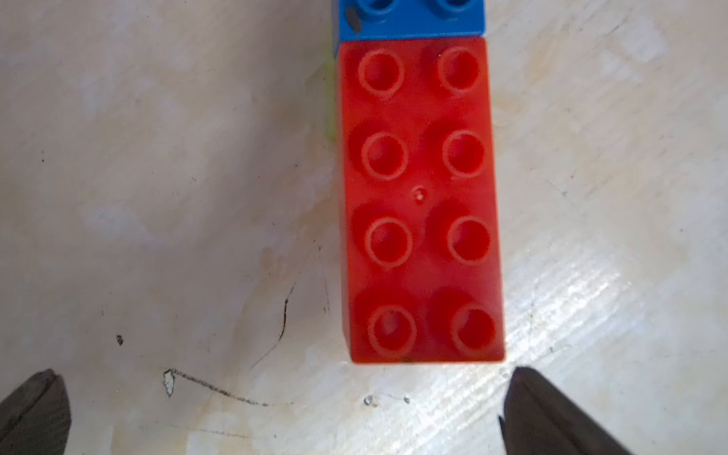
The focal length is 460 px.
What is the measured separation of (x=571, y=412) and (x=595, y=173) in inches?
3.78

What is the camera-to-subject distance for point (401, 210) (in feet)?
0.333

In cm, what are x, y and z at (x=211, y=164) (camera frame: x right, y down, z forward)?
(-5.2, -2.0, 14.9)

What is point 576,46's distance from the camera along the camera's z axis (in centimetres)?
16.4

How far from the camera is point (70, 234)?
0.470 ft

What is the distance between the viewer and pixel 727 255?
0.579 ft

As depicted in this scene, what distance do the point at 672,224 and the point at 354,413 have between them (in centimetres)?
11.8

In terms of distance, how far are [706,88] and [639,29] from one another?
0.092ft

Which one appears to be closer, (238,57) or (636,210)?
(238,57)

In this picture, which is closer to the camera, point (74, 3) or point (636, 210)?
point (74, 3)

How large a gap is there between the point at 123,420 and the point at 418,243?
0.118 meters

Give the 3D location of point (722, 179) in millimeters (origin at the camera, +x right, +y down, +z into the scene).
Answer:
(114, -17, 174)

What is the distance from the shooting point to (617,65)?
16.7 cm

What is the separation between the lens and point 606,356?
0.173 meters

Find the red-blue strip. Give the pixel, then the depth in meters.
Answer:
(417, 130), 0.101 meters

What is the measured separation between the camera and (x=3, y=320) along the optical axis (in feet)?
0.467

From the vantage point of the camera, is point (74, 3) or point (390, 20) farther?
point (74, 3)

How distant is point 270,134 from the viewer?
0.495 feet
